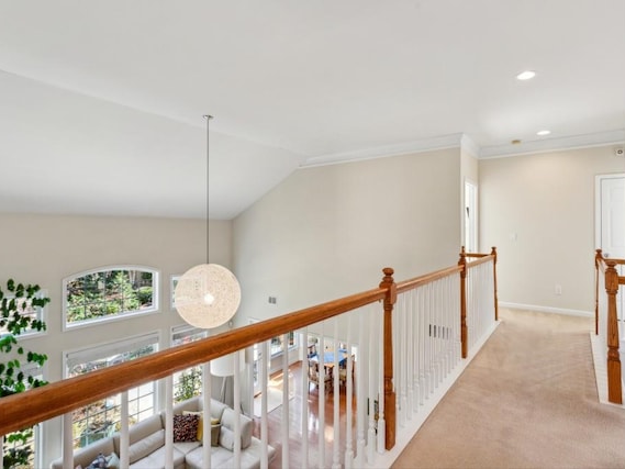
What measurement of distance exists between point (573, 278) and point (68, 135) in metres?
6.58

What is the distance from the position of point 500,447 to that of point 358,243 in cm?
352

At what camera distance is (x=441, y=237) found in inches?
176

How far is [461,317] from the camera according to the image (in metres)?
3.27

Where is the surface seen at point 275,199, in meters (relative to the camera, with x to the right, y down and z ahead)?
(-0.70, -0.67, 6.49)

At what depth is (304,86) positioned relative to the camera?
294 centimetres

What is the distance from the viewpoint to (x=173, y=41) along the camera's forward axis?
2.26 meters

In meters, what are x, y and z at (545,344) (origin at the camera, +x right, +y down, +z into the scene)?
(2.52, 1.19, 3.60)

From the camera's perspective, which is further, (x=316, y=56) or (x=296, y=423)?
(x=296, y=423)

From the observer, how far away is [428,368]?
2572mm

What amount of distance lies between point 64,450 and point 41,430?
17.8 feet

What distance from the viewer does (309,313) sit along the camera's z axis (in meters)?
1.35

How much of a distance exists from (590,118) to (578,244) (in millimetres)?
1809

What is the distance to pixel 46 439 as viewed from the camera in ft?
15.4

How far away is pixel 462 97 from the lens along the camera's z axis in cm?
316

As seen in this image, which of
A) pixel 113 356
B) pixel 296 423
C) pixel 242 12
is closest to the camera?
pixel 242 12

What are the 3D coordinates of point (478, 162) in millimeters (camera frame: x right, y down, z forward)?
(2688, -1172, 5420)

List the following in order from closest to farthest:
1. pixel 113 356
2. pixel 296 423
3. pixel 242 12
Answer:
pixel 242 12, pixel 296 423, pixel 113 356

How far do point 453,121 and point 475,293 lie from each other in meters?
1.95

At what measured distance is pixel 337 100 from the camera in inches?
128

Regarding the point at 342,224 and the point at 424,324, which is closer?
the point at 424,324

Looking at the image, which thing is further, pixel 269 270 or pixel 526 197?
pixel 269 270

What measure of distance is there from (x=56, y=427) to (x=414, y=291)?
556cm
